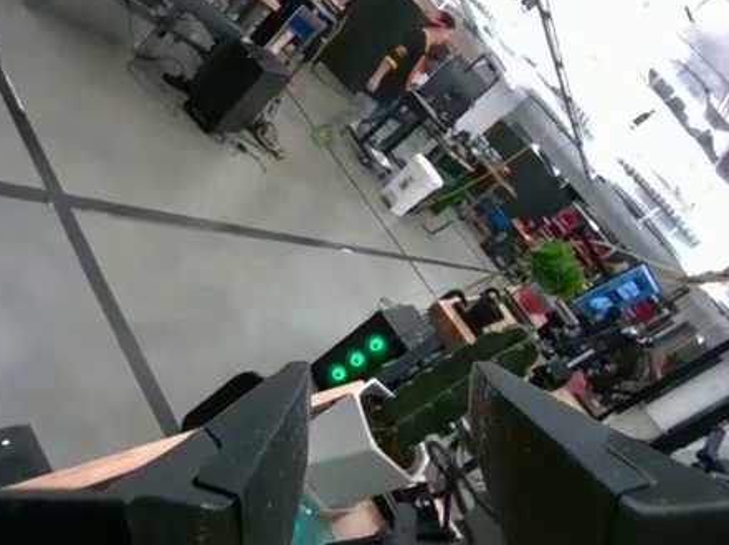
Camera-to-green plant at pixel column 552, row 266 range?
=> 1.87m
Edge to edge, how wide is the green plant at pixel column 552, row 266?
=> 0.22m
